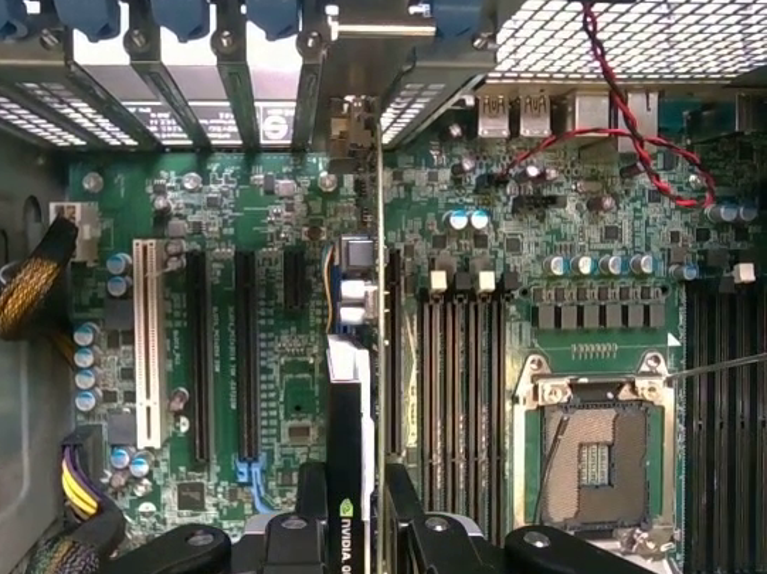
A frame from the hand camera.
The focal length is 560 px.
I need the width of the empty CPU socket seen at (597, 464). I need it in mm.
47 mm

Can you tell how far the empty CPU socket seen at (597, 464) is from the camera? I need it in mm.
252 mm

